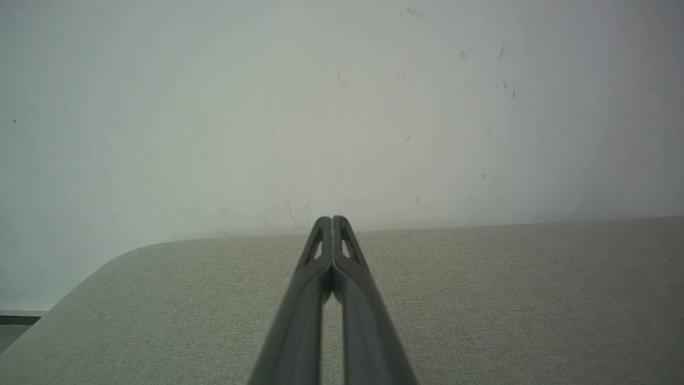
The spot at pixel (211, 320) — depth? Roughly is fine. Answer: ~27 centimeters.
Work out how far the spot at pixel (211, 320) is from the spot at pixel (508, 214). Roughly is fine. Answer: ~58 centimeters.
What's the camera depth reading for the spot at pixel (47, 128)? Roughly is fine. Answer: ~48 centimeters.
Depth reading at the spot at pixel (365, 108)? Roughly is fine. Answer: ~47 centimeters.
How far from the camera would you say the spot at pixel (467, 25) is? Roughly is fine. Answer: ~40 centimeters.
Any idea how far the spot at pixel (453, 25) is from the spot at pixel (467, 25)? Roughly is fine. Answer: ~2 centimeters.
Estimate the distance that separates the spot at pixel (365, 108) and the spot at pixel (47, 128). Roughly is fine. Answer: ~62 centimeters.
